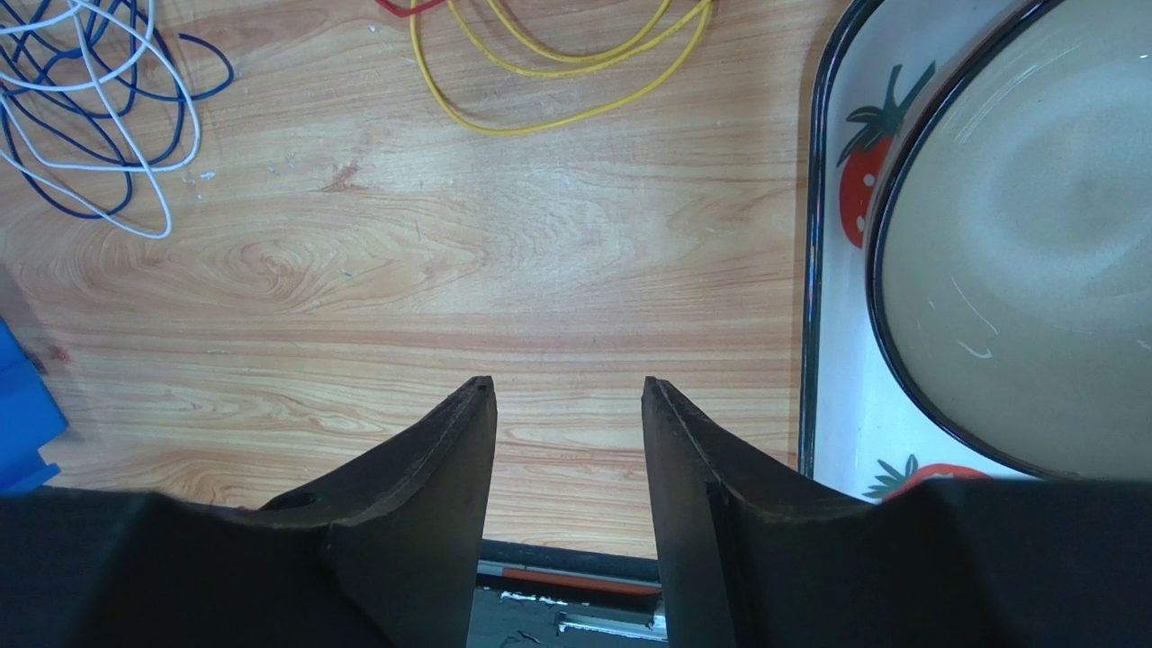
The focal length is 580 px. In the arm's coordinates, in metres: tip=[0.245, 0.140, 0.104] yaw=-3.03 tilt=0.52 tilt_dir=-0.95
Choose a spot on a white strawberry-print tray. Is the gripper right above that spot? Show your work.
White strawberry-print tray: pixel (874, 446)
Spot straight below the gripper: (632, 271)
Gap right in the image: about 0.098 m
Gap up in the image: about -0.064 m
Image right, in the arm's axes = (cos(yaw), sin(yaw)) = (cos(-3.03), sin(-3.03)) = (-0.994, -0.111)
Image up, in the arm's axes = (-sin(yaw), cos(yaw)) = (0.111, -0.994)
Move = gap right * image right + gap up * image up = 0.098 * (-0.994, -0.111) + (-0.064) * (0.111, -0.994) = (-0.105, 0.053) m
New position = tip + move = (0.245, 0.140) + (-0.105, 0.053) = (0.140, 0.193) m
Length of the move = sqrt((-0.105)^2 + 0.053^2) = 0.118 m
Lined up (within 0.02 m)? 0.118 >= 0.02, so no
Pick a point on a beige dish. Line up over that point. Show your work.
Beige dish: pixel (1010, 248)
Spot straight below the gripper: (632, 271)
Gap right in the image: about 0.118 m
Gap up in the image: about 0.023 m
Image right, in the arm's axes = (cos(yaw), sin(yaw)) = (cos(-3.03), sin(-3.03)) = (-0.994, -0.111)
Image up, in the arm's axes = (-sin(yaw), cos(yaw)) = (0.111, -0.994)
Move = gap right * image right + gap up * image up = 0.118 * (-0.994, -0.111) + 0.023 * (0.111, -0.994) = (-0.115, -0.036) m
New position = tip + move = (0.245, 0.140) + (-0.115, -0.036) = (0.130, 0.104) m
Length of the move = sqrt((-0.115)^2 + (-0.036)^2) = 0.121 m
Lined up before the move (within 0.02 m)? 0.121 >= 0.02, so no
